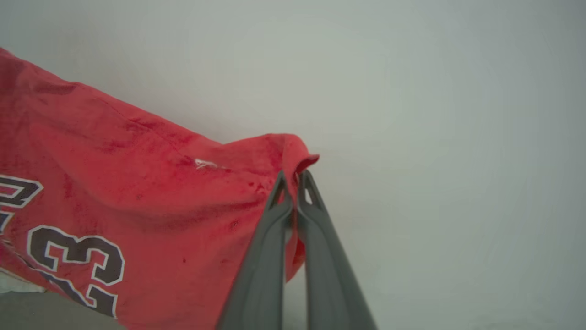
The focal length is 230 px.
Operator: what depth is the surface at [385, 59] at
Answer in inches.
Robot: 9.3 inches
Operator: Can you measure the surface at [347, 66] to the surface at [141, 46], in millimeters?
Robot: 240 millimeters
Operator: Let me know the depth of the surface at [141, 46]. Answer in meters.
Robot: 0.259 meters
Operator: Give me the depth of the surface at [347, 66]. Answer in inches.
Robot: 9.0 inches
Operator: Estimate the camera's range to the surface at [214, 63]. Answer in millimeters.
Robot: 247 millimeters
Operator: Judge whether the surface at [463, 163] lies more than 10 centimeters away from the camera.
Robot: Yep
